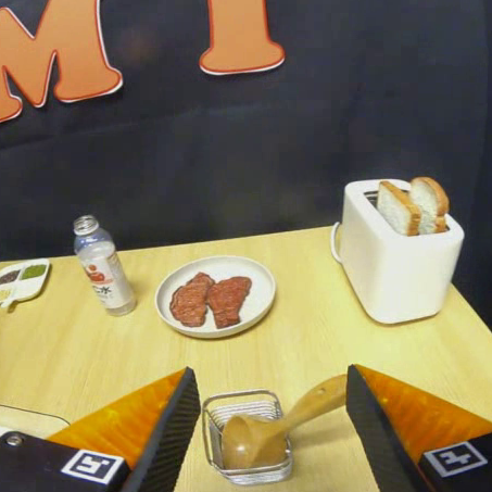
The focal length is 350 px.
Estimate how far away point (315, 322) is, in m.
0.486
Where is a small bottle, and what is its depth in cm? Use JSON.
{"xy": [95, 247], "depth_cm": 47.9}
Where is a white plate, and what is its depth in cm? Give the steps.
Location: (221, 265)
Edge pixels: (155, 303), (275, 291)
Size in pixels = √((275 − 155)² + (303 − 291)²) = 121 px
True size ≈ 19.9 cm
Distance from the camera = focal length × true size ÷ size in pixels = 350 × 19.9 ÷ 121 = 57.6 cm
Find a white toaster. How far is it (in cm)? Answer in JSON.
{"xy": [399, 265], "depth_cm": 40.3}
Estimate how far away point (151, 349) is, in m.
0.463
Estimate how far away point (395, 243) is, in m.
0.395
